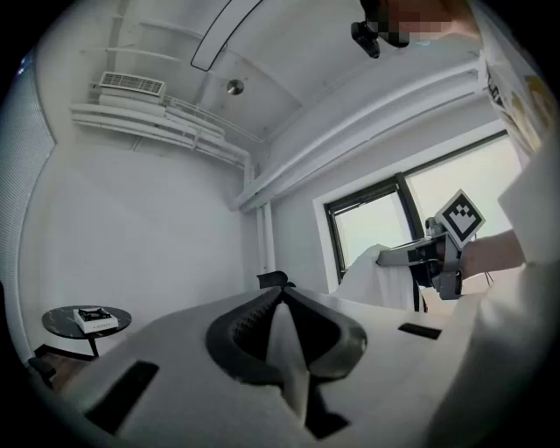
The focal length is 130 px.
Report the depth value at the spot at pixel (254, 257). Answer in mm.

~2129 mm.

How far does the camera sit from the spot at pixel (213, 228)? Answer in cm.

~178.5 cm.

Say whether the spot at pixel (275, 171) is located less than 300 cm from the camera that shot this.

Yes.

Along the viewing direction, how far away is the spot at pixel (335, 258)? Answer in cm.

~152.6 cm.

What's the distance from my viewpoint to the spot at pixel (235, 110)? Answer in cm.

~173.9 cm.

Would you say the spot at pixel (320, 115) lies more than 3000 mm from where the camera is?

No.

